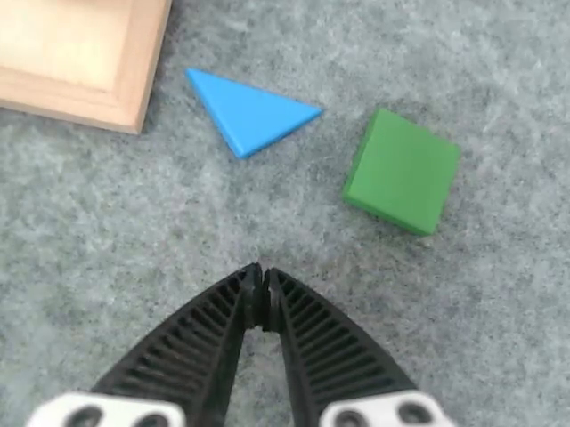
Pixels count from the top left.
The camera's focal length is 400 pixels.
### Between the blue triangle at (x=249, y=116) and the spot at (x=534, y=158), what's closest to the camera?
The blue triangle at (x=249, y=116)

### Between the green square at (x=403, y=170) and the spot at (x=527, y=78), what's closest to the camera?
The green square at (x=403, y=170)

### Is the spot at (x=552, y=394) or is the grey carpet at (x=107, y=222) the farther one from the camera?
The spot at (x=552, y=394)

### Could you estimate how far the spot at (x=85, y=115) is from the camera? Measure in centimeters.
Roughly 12.5 cm

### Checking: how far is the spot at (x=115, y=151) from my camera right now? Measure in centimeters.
Roughly 13.4 cm

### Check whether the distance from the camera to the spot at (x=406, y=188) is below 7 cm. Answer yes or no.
No

